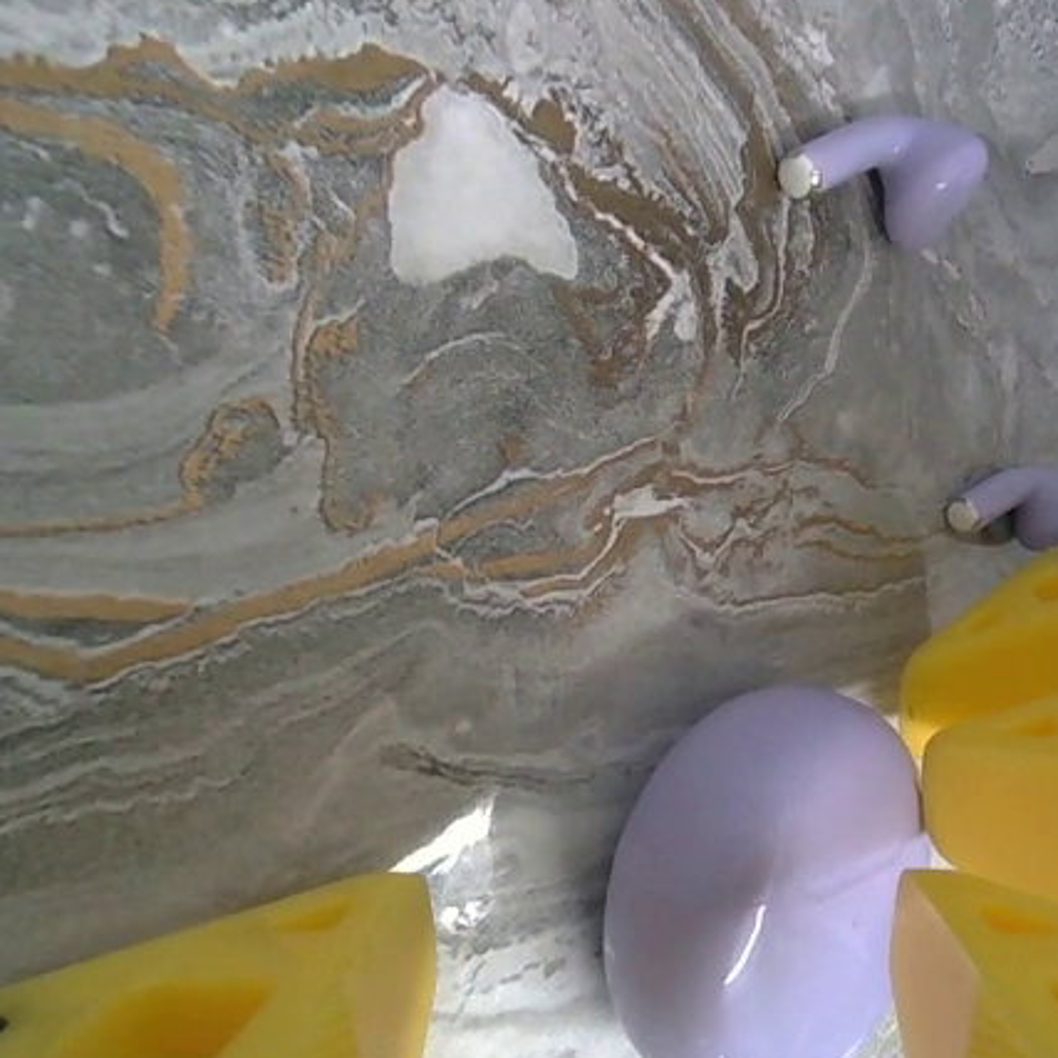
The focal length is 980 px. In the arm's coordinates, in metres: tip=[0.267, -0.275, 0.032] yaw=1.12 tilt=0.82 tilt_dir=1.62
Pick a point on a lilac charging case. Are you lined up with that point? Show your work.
Lilac charging case: at (759, 915)
Going straight down, the gripper lands at: (540, 865)
Error right in the picture ≈ 0.013 m
Error up in the picture ≈ -0.002 m
Picture right, in the arm's axes = (cos(yaw), sin(yaw)) = (cos(1.12), sin(1.12)) = (0.436, 0.900)
Picture up, in the arm's axes = (-sin(yaw), cos(yaw)) = (-0.900, 0.436)
Move = error right × picture right + error up × picture up = 0.013 × (0.436, 0.900) + (-0.002) × (-0.900, 0.436) = (0.007, 0.011) m
Target = tip + move = (0.267, -0.275) + (0.007, 0.011) = (0.274, -0.264) m
Length of the move = √(0.007² + 0.011²) = 0.013 m
Lined up (within 0.02 m)? 0.013 < 0.02, so yes
